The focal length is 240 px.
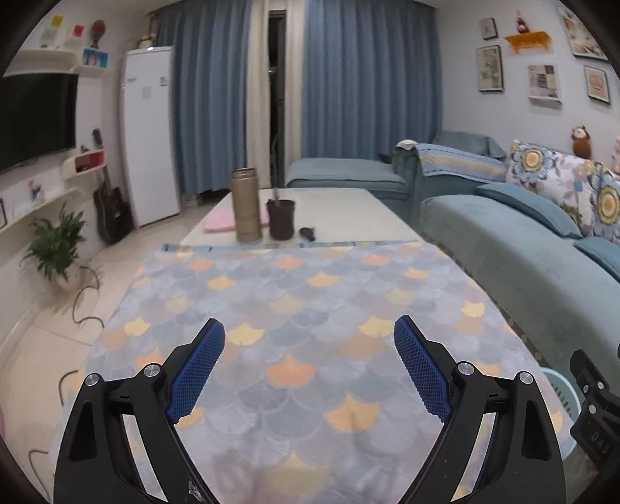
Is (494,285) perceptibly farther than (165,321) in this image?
Yes

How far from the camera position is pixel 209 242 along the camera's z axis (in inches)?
24.01

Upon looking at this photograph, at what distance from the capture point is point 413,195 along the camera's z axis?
1.24 meters

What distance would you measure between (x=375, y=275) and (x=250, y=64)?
229.3 cm

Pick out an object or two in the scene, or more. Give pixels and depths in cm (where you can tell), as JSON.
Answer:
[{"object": "dark cup", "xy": [281, 219], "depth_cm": 59.4}, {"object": "plant", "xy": [56, 248]}, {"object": "tan flask", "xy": [245, 205], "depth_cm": 55.5}, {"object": "pink book", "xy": [221, 221], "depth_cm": 72.1}]

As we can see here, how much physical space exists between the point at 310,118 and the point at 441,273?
2.08 m

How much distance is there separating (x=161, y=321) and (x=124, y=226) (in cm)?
198.5

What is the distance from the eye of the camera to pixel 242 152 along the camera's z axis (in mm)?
2067

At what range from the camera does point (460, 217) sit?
84.0 centimetres

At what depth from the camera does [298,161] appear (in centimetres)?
188.4

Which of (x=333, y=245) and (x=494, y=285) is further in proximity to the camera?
(x=494, y=285)

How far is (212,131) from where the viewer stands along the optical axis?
1916 mm

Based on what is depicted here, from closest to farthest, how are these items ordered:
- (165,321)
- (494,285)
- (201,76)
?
(165,321), (494,285), (201,76)

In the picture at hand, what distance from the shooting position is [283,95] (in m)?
1.94

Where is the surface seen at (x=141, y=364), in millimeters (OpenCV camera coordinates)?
(-238, 151, 248)

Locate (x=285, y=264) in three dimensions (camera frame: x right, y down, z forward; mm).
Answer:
(-53, 17, 499)

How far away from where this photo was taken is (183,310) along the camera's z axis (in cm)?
36.0

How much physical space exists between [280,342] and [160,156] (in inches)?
83.79
